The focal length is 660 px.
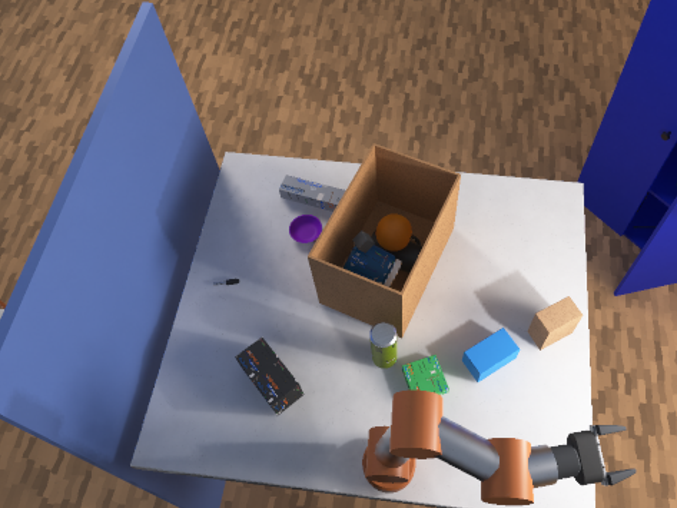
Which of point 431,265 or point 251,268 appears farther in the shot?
point 251,268

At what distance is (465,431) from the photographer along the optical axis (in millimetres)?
995

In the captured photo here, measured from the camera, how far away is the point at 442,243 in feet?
4.812

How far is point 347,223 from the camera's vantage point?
1.424 meters

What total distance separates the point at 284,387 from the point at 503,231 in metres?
0.617

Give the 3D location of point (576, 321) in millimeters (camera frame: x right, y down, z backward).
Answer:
(481, 137, -1317)

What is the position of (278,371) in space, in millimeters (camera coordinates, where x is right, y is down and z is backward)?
(-118, 232, -1332)

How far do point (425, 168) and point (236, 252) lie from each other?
1.599 ft

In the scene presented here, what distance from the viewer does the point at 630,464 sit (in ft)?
6.839

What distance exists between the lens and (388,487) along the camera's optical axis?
1247mm

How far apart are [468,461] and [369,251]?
510 mm

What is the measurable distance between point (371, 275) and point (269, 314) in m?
0.262

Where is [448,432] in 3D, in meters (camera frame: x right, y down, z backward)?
(0.163, 0.264, -0.982)

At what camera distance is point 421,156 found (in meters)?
2.718

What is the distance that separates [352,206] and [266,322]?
1.036ft

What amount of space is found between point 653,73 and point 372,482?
4.659 feet

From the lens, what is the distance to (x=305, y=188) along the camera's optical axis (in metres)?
1.578

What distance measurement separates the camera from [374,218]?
5.128 feet

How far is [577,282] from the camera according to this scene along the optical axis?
4.740ft
